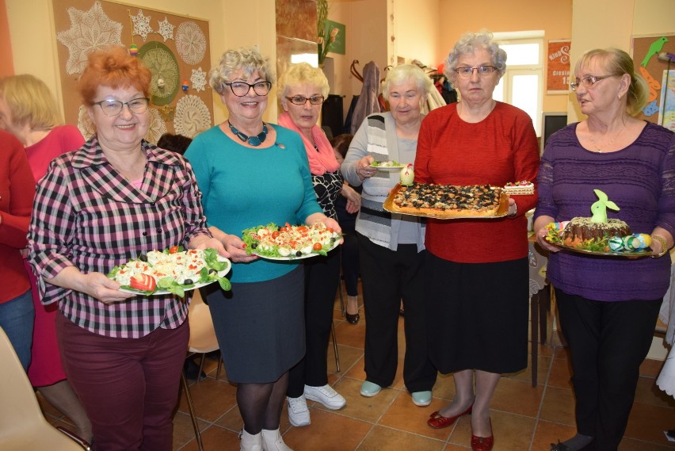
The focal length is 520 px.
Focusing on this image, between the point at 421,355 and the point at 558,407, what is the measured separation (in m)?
0.79

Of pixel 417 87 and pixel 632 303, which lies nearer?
pixel 632 303

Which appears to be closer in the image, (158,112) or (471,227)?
(471,227)

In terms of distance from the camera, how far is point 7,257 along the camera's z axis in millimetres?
1941

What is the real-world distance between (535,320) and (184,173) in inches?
90.6

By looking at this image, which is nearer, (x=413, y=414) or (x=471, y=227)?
(x=471, y=227)

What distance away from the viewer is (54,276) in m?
1.47

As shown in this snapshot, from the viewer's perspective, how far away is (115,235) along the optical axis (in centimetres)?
154

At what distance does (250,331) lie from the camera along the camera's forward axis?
2018 millimetres

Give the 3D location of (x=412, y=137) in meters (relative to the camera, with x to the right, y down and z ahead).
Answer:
(0.38, -0.45, 2.62)

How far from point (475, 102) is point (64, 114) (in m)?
2.27

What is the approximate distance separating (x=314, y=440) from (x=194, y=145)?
1541 mm

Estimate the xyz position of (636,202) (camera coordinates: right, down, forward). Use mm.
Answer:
(1129, -87, 1945)

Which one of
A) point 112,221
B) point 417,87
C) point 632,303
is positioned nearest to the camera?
point 112,221

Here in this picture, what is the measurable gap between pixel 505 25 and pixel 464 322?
7295 mm

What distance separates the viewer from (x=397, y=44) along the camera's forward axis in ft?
21.3

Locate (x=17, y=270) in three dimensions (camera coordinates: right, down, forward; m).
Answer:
(-1.23, 0.17, 1.98)

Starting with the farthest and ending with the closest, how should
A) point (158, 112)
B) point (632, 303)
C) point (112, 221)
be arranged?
point (158, 112)
point (632, 303)
point (112, 221)

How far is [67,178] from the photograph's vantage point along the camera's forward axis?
4.96 feet

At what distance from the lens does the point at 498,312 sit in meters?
2.28

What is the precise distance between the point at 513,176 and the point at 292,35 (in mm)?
2789

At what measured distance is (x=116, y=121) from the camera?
1.57 meters

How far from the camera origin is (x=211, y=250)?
5.58 feet
